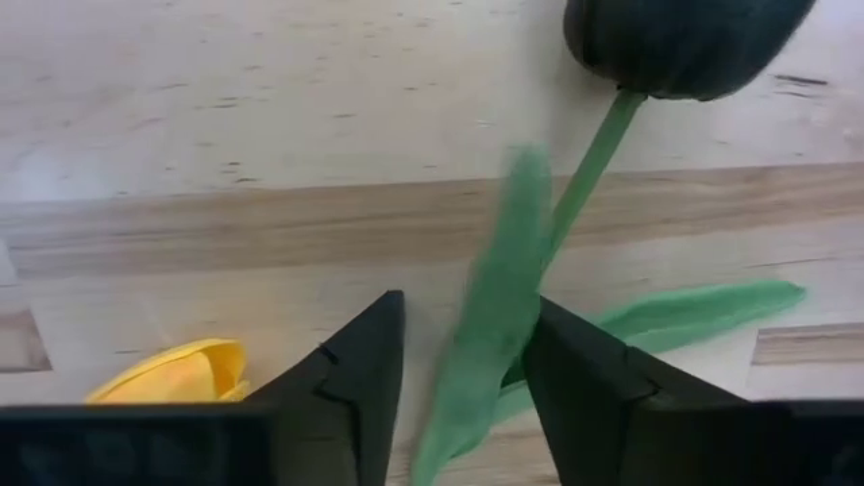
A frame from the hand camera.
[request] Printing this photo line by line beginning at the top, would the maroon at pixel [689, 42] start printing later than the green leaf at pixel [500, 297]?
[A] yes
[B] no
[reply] B
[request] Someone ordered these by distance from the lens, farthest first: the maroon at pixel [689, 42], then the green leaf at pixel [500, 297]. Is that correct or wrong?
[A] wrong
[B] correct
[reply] A
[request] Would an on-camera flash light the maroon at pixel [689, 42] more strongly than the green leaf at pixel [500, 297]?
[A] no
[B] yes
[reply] B
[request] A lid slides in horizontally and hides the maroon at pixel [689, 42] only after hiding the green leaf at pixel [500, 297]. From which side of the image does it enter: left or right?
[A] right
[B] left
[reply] B
